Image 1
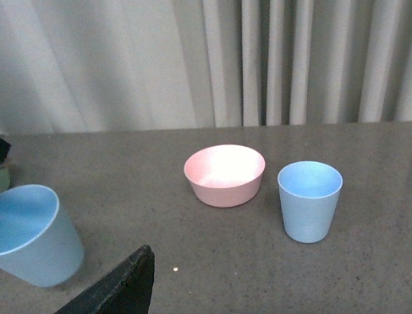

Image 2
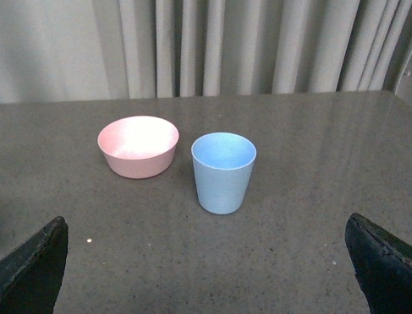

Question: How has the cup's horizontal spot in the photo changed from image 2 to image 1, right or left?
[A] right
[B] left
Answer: A

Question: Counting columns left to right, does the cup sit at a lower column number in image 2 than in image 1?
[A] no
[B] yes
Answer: B

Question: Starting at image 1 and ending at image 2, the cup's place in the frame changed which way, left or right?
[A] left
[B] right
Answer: A

